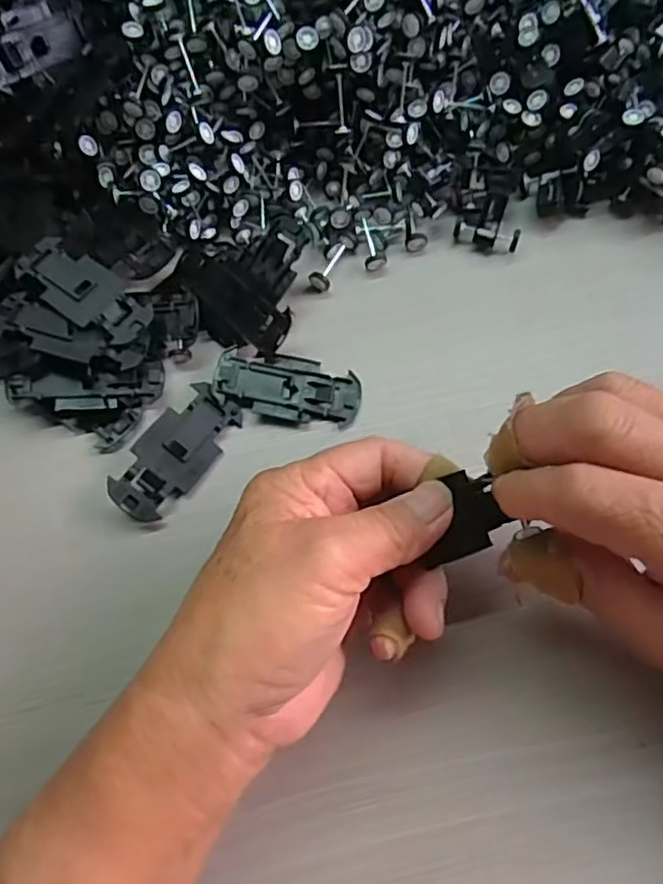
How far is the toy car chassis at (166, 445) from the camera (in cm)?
27.6
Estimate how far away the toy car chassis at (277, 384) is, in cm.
28.9
